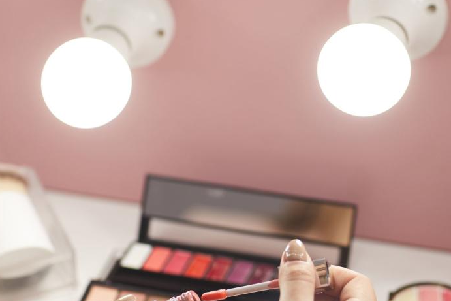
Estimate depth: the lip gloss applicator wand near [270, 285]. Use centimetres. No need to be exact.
73
